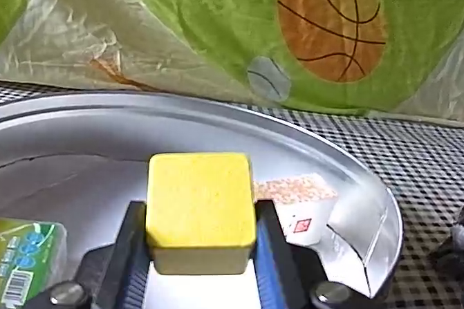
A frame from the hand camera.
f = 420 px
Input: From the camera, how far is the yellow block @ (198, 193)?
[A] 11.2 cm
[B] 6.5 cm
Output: A
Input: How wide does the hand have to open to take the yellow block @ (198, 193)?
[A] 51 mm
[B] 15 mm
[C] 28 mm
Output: C
